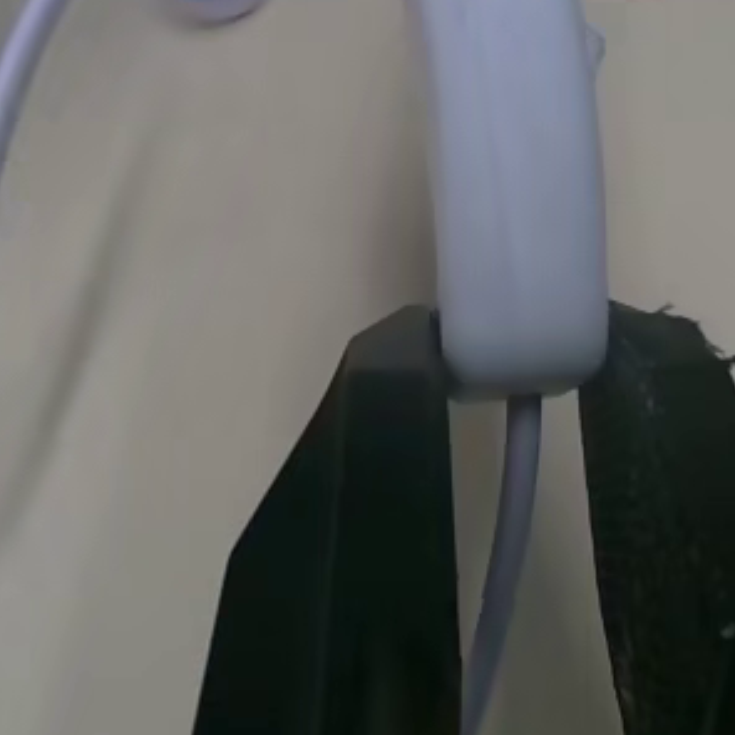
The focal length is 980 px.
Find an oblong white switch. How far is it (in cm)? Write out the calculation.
Location: (500, 90)
Edges: (430, 102), (595, 82)
Apparent size = sqrt((595 - 430)^2 + (102 - 82)^2) = 166 px
True size: about 1.4 cm
Depth = focal length * true size / apparent size = 980 * 1.4 / 166 = 8.3 cm
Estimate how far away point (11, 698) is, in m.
0.137
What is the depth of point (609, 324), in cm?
8.1
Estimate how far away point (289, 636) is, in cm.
6.1
